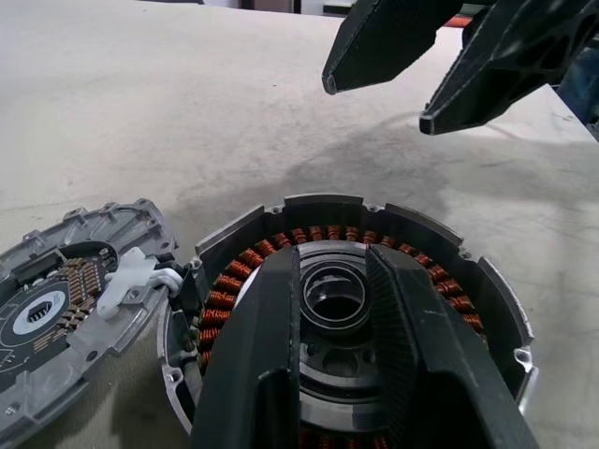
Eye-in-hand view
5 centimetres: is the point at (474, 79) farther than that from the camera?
Yes.
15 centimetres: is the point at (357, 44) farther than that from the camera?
No.
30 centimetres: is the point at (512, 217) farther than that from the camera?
No.
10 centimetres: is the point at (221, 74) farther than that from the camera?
Yes.
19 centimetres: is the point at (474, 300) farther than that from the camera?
No.
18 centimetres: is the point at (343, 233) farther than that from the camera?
No.
